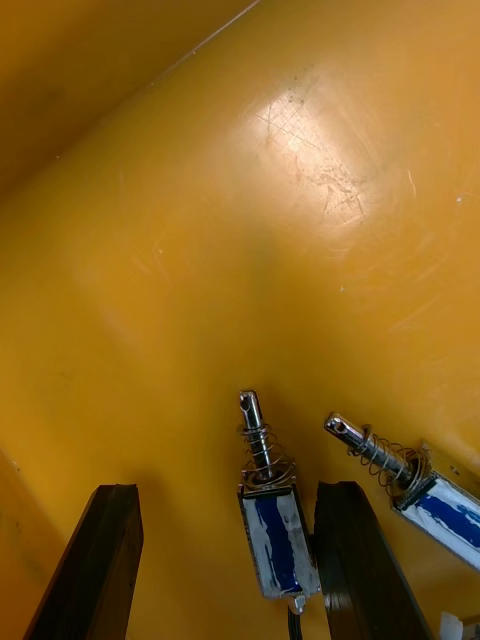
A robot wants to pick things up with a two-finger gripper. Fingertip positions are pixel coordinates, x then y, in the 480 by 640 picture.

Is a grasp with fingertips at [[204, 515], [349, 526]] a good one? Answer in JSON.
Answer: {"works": true}

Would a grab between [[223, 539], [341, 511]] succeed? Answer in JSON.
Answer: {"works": true}

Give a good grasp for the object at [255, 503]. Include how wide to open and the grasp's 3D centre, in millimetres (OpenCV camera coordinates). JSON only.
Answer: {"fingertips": [[202, 493], [342, 476]], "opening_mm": 38, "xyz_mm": [11, 47, 104]}

